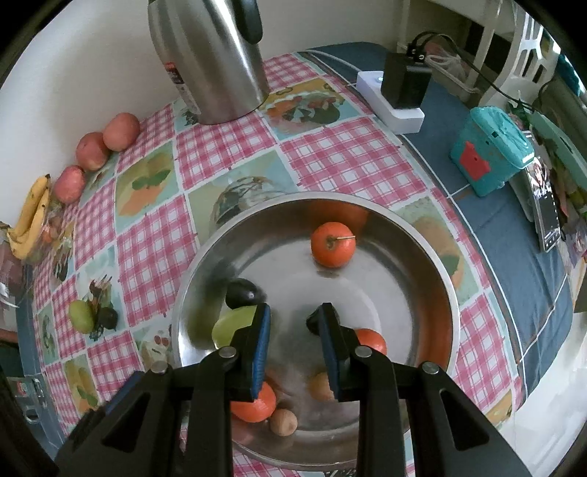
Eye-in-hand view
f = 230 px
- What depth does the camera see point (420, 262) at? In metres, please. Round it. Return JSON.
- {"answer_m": 0.16}
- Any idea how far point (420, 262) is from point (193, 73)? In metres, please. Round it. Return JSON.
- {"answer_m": 0.31}
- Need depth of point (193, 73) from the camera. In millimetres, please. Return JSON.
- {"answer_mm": 181}
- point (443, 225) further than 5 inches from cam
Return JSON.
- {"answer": true}
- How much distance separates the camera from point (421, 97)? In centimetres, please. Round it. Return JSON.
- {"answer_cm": 18}
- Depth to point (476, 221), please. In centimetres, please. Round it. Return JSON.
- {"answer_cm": 18}
